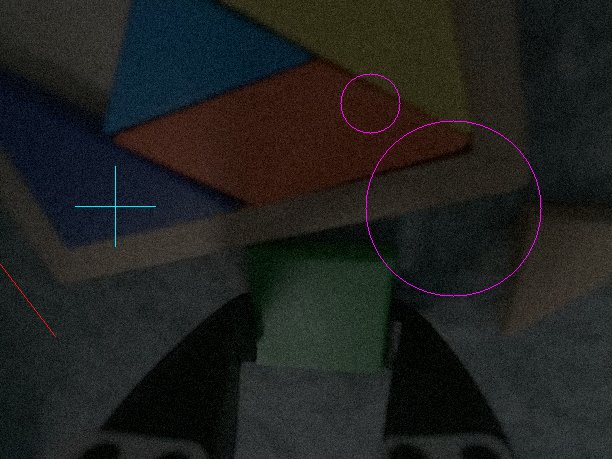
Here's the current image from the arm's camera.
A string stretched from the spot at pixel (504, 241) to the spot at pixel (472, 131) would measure 0.034 m.
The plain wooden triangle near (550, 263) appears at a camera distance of 0.098 m.
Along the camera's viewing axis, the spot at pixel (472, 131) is 0.087 m out.
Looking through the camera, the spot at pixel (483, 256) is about 0.110 m away.
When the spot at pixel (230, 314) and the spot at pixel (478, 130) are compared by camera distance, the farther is the spot at pixel (230, 314).
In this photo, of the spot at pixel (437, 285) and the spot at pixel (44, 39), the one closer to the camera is the spot at pixel (44, 39).
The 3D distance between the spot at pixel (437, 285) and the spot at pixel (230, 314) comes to 0.055 m.
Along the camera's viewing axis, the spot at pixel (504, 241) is 0.107 m out.
